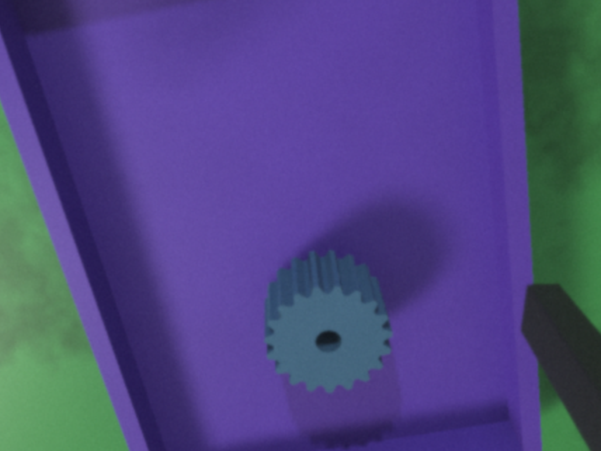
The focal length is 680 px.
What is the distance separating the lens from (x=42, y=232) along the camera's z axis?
163 mm

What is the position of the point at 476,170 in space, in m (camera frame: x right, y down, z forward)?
(0.040, -0.013, 0.157)

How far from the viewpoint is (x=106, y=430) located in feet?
0.625

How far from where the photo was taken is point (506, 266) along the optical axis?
15.9cm

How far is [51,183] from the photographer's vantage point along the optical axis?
14.2 centimetres

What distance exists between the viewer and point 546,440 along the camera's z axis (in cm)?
19.8

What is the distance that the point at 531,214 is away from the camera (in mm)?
166

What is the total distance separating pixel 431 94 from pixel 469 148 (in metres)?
0.016

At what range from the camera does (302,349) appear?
0.157m

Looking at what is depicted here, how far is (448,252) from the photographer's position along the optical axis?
166 millimetres

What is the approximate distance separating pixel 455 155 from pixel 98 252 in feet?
0.285

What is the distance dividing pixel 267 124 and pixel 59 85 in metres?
0.046

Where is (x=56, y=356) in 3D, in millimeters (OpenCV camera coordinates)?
(-64, 34, 179)
